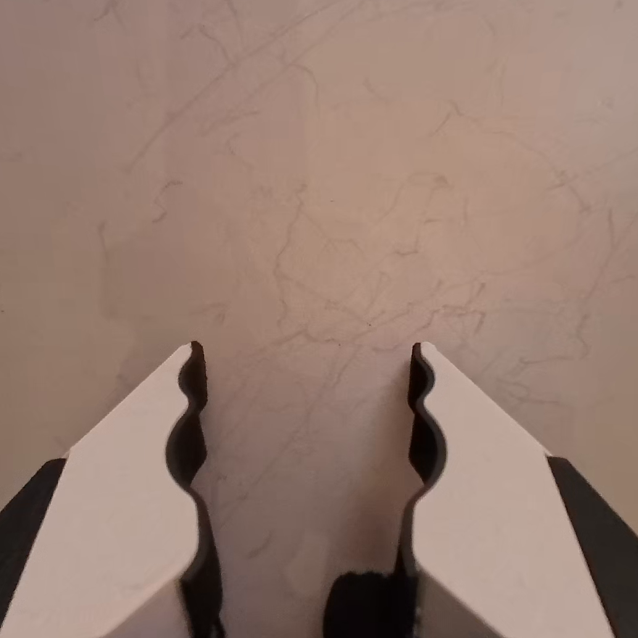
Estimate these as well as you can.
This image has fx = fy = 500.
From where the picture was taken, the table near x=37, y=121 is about 18.8 centimetres away.
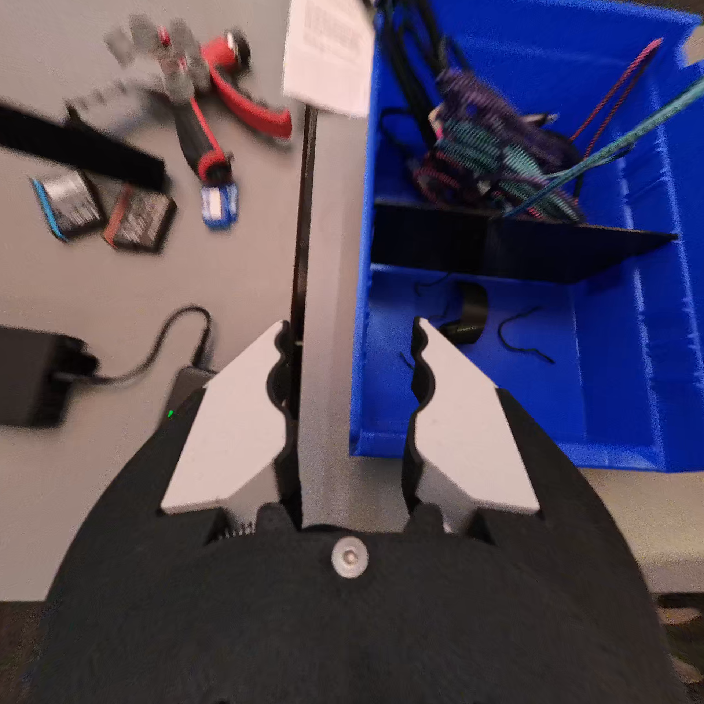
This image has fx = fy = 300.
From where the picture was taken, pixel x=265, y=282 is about 26.5 centimetres away.
